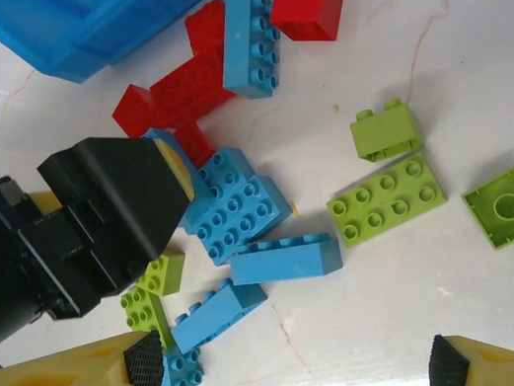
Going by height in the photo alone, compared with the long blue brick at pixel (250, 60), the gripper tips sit lower.
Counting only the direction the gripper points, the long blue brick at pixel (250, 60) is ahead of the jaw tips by 0.188 m.
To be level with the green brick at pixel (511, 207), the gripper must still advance 0.103 m.
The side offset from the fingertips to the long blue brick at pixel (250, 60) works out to 0.029 m left.
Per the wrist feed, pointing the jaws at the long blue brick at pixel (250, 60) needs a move up.
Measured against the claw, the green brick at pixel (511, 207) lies right.
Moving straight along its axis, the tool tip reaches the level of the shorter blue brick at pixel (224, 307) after 0.127 m.
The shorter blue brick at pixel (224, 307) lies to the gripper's left.
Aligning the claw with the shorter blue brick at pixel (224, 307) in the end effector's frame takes 0.046 m left and 0.094 m down.
